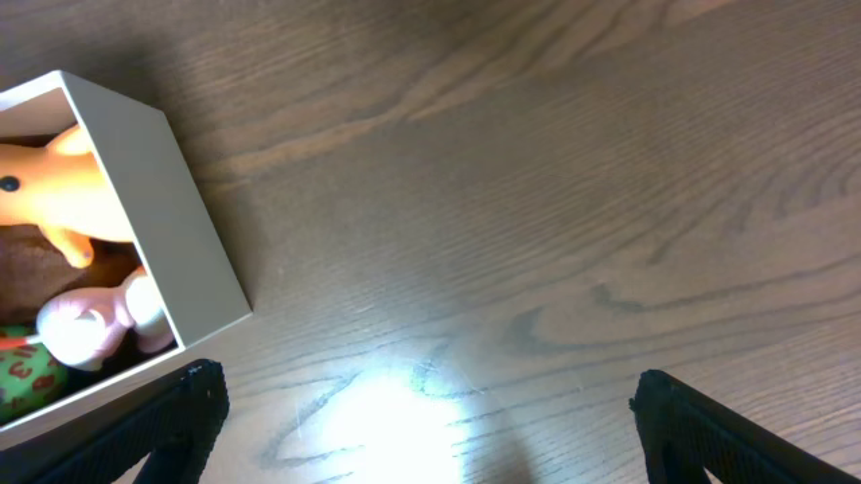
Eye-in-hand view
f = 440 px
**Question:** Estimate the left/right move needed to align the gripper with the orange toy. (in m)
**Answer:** left 0.251 m

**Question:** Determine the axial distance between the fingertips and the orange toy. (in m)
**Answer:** 0.205 m

